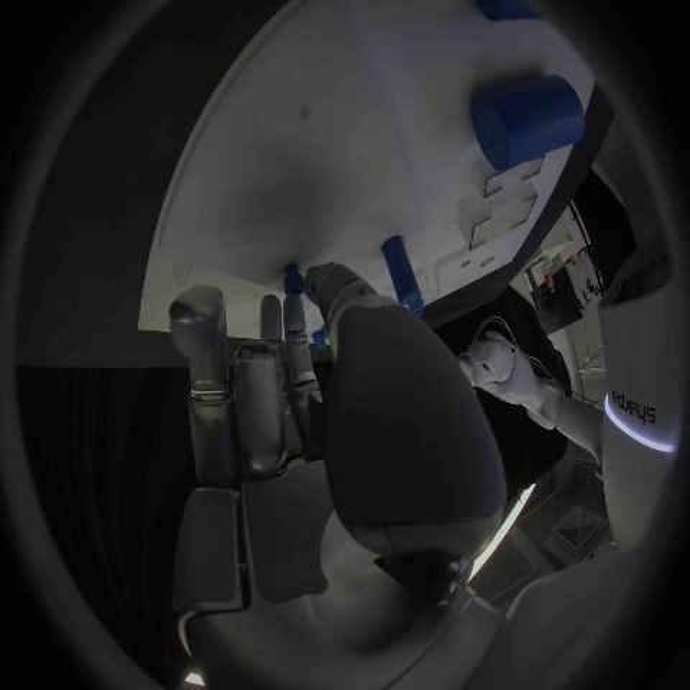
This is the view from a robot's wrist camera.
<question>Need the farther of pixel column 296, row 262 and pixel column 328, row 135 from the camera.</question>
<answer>pixel column 296, row 262</answer>
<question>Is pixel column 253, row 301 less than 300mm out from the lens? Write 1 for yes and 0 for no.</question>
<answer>1</answer>
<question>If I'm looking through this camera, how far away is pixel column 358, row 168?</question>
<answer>around 71mm</answer>
